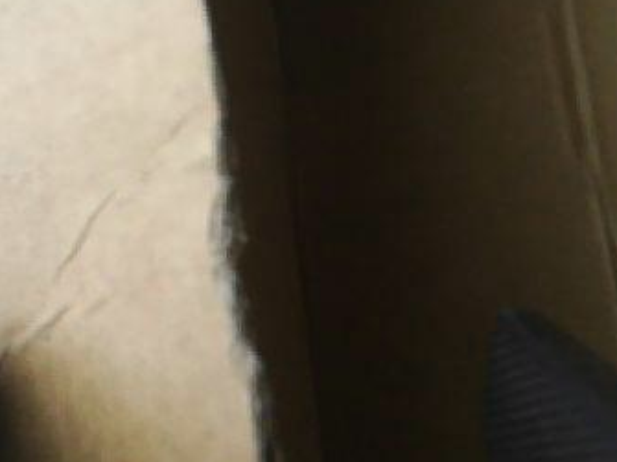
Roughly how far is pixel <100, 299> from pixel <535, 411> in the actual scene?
2.0 inches
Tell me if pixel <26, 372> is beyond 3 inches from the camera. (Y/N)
Y
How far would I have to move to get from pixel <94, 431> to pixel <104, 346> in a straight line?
0.4 inches
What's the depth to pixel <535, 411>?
4.3 inches
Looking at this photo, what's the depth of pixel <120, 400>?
4.1 inches
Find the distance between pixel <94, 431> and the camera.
4.2 inches
